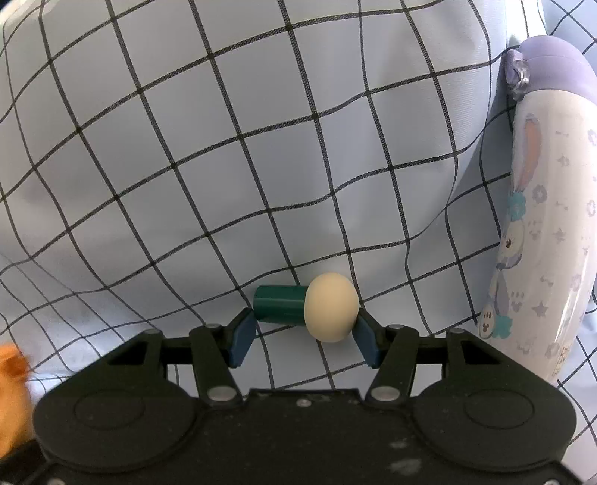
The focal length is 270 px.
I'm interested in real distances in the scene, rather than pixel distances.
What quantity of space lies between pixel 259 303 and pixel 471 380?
0.319ft

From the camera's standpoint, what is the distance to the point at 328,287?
12.2cm

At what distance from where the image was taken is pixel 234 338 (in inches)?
3.75

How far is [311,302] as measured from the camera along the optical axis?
0.395ft

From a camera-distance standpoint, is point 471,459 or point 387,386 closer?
point 471,459

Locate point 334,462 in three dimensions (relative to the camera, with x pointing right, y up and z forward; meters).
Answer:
(0.005, -0.038, 0.038)

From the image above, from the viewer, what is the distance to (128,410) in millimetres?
43

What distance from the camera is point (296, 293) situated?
0.129 metres

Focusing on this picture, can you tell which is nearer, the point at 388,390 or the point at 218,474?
the point at 218,474

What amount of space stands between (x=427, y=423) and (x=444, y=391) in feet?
0.039

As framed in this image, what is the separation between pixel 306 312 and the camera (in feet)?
0.396

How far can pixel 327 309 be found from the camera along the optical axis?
117mm

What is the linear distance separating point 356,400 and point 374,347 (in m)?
0.040

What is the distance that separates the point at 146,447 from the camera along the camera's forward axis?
35 millimetres

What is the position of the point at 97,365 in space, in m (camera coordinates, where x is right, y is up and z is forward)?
(-0.056, -0.032, 0.054)

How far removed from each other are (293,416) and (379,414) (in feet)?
0.059

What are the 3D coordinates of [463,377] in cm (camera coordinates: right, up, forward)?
(3.9, -3.3, 5.6)

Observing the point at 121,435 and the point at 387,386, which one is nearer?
the point at 121,435

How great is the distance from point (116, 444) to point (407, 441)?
55 millimetres

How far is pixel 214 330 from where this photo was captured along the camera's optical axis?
0.092 metres
